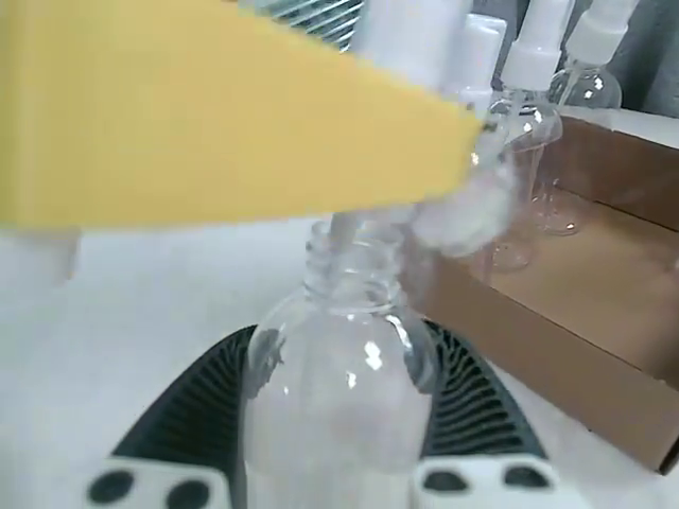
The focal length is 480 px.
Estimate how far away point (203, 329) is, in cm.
26.5
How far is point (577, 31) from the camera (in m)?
0.240
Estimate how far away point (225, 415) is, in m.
0.093
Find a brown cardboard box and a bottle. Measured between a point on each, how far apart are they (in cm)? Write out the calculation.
Brown cardboard box: at (580, 323), depth ≈ 26.7 cm
Bottle: at (341, 376), depth ≈ 9.5 cm
Difference in the image plane ≈ 13.2 cm
Depth difference = 26.7 - 9.5 = 17.2 cm
Total distance = √(difference in the image plane² + depth difference²) = √(13.2² + 17.2²) = 21.7 cm
